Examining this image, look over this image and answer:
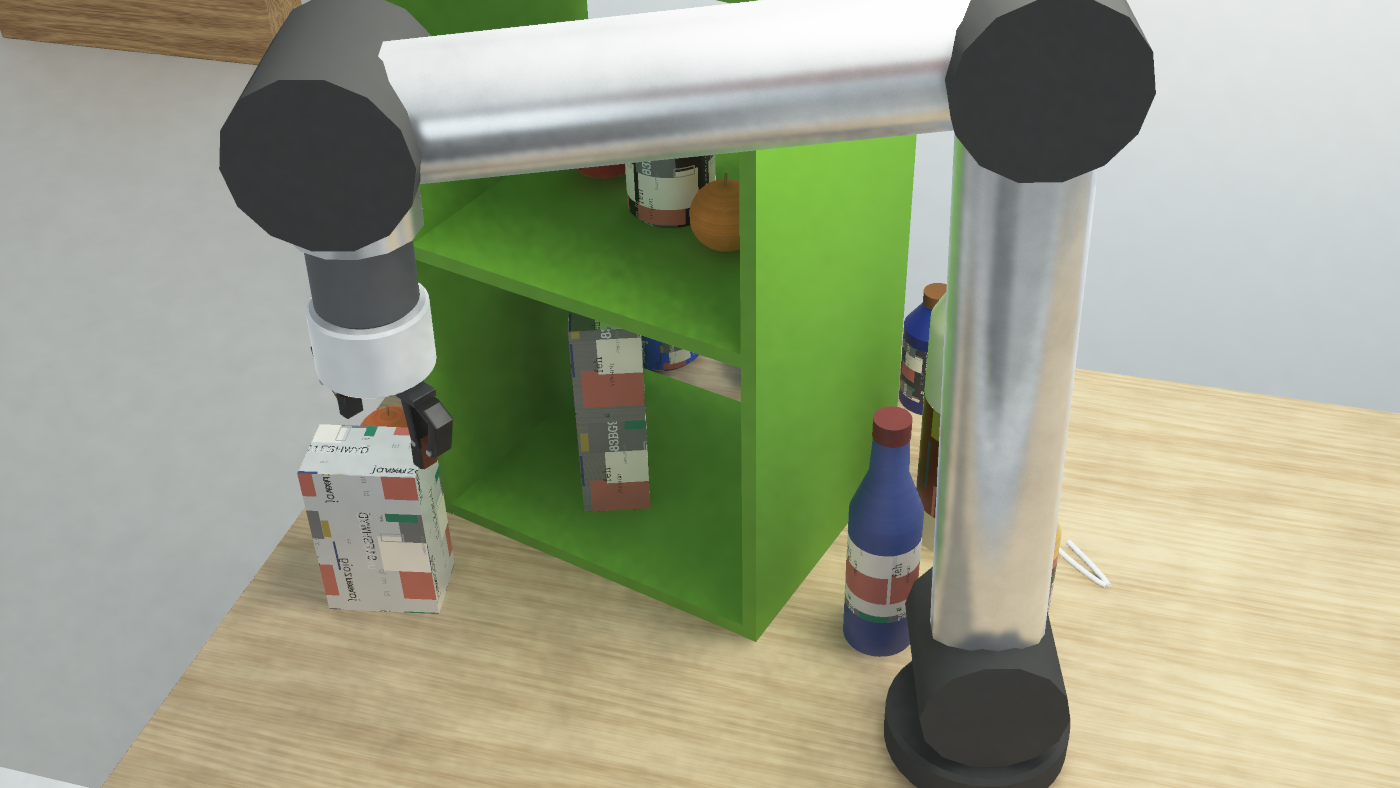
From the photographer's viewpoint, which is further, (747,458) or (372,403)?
(372,403)

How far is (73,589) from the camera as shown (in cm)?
251.1

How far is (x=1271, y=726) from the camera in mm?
1205

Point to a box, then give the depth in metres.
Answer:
(609, 414), 1.340 metres

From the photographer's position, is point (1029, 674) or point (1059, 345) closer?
point (1059, 345)

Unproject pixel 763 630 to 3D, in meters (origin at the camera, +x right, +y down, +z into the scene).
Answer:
(0.054, 0.202, 1.297)

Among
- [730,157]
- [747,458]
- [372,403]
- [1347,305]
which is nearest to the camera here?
[747,458]

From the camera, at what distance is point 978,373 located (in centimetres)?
94.5

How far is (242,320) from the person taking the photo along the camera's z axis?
3.135 m

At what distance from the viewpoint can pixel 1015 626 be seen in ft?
3.510

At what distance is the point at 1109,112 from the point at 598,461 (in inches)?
26.67

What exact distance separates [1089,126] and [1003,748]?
508 millimetres

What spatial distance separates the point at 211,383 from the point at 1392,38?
2.185 meters

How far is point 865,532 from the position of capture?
1198mm

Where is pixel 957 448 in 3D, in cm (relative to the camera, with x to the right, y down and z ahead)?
(16.8, 3.6, 99.2)

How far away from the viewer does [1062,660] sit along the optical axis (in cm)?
126.6

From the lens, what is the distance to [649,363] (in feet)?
5.224

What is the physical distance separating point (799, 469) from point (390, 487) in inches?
13.22
